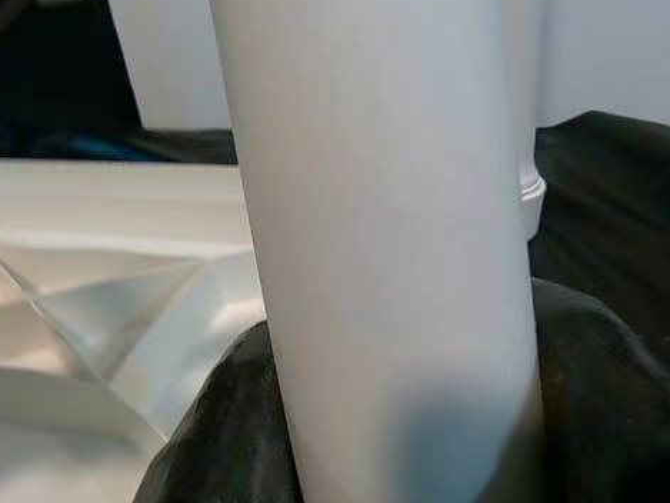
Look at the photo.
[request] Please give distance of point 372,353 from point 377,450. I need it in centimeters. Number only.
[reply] 1.1
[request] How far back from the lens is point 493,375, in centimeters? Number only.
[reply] 6.2
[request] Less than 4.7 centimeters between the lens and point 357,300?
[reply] No.
